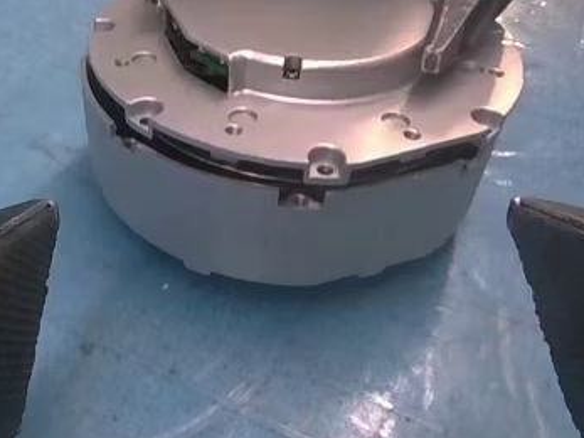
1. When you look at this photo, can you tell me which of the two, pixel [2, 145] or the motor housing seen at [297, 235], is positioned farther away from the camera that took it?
pixel [2, 145]
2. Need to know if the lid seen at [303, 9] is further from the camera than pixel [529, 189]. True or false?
false
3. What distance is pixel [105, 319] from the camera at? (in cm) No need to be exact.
14 cm
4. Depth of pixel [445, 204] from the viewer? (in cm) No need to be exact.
13 cm
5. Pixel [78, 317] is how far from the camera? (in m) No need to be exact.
0.14 m
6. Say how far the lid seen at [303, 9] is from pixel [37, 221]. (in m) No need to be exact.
0.07 m
